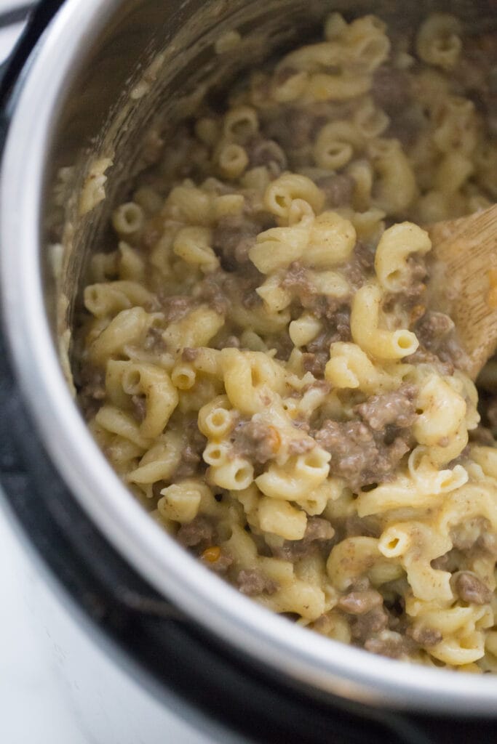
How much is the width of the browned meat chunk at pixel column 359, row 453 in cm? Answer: 1.9 centimeters.
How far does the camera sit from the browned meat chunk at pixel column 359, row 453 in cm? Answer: 40.0 centimeters.
